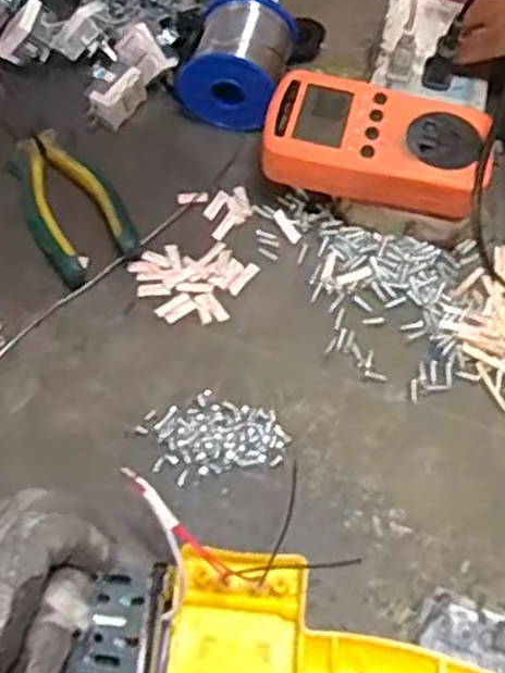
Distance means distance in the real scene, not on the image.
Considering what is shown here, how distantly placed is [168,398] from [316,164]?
0.154 metres

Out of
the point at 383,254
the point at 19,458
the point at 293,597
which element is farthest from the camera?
the point at 383,254

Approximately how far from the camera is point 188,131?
51.4 centimetres

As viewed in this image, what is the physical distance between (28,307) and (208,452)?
0.134 metres

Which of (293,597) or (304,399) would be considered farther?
(304,399)

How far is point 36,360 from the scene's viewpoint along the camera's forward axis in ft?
1.455

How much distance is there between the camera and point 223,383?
439 mm

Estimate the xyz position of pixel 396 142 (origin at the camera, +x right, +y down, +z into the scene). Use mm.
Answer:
(81, -110, 431)

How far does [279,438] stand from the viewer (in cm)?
42.8

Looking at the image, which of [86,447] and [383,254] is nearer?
[86,447]

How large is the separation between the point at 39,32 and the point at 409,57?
24.6 cm

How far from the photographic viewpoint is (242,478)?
0.420 meters

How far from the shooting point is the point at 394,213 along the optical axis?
46.3 centimetres

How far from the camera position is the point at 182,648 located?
389mm

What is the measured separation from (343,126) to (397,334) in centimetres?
12.3

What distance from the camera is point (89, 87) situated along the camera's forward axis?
493 millimetres

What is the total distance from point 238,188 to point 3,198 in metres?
0.149

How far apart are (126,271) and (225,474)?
0.435ft

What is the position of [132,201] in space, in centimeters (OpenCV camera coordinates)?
(-7.5, -8.4, 47.3)

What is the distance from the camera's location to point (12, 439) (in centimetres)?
42.5

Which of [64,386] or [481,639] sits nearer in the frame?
[481,639]

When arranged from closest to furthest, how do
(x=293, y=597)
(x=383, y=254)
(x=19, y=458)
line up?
(x=293, y=597)
(x=19, y=458)
(x=383, y=254)

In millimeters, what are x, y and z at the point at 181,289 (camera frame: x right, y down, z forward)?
(-42, -29, 461)
